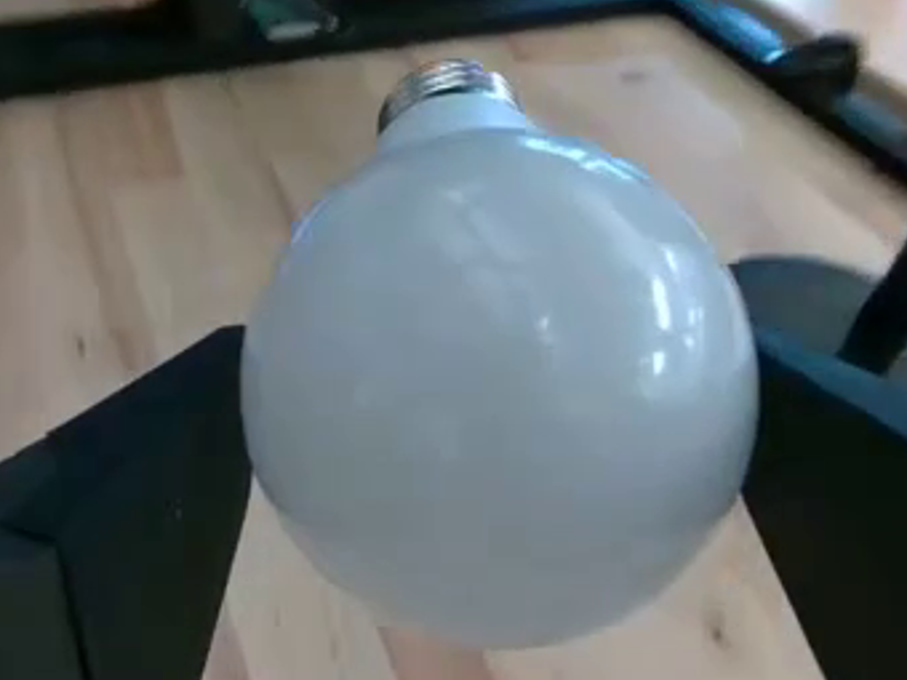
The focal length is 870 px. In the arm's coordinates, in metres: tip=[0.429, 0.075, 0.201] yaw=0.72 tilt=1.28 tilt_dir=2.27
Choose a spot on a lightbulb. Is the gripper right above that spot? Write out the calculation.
Lightbulb: pixel (484, 412)
Spot straight below the gripper: (497, 362)
Gap right in the picture ≈ -0.005 m
Gap up in the picture ≈ -0.024 m
Picture right, in the arm's axes = (cos(yaw), sin(yaw)) = (cos(0.72), sin(0.72)) = (0.752, 0.659)
Picture up, in the arm's axes = (-sin(yaw), cos(yaw)) = (-0.659, 0.752)
Move = gap right * picture right + gap up * picture up = -0.005 * (0.752, 0.659) + (-0.024) * (-0.659, 0.752) = (0.012, -0.021) m
New position = tip + move = (0.429, 0.075) + (0.012, -0.021) = (0.441, 0.054) m
Length of the move = sqrt(0.012^2 + (-0.021)^2) = 0.024 m
Lined up (within 0.02 m)? 0.024 >= 0.02, so no
